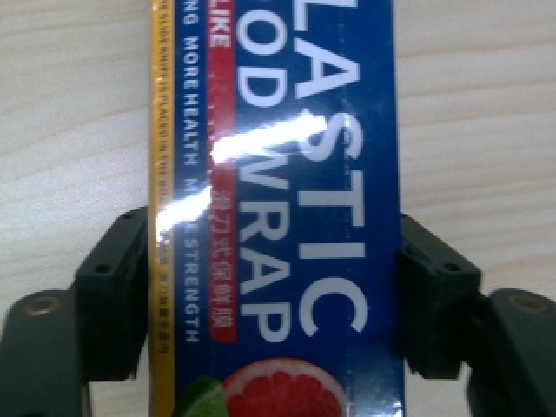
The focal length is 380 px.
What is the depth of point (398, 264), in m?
0.077
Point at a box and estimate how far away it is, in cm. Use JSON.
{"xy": [277, 216], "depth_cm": 7.5}
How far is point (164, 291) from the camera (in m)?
0.073
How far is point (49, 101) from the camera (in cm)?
12.3
